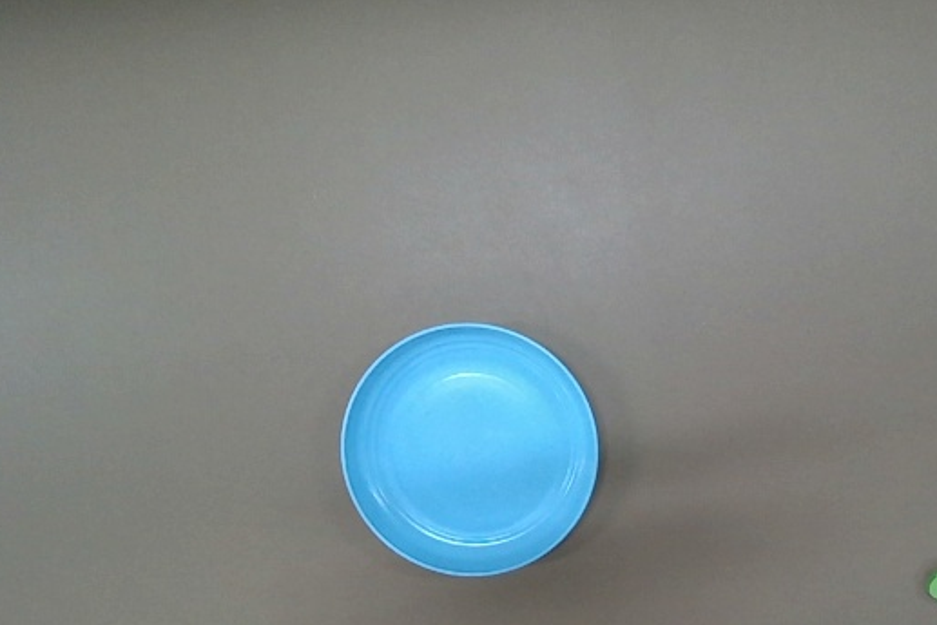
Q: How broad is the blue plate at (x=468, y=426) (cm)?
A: Probably around 19.7 cm.
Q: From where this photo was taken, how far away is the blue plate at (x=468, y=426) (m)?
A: It's about 0.555 m away.
